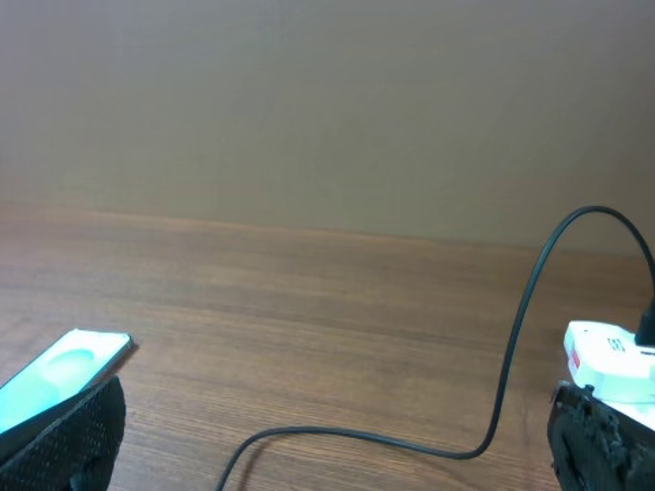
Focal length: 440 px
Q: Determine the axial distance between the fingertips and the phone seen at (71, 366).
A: 22 cm
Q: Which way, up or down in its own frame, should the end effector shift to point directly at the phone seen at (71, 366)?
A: down
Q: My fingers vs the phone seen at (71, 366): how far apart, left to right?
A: left 22 cm
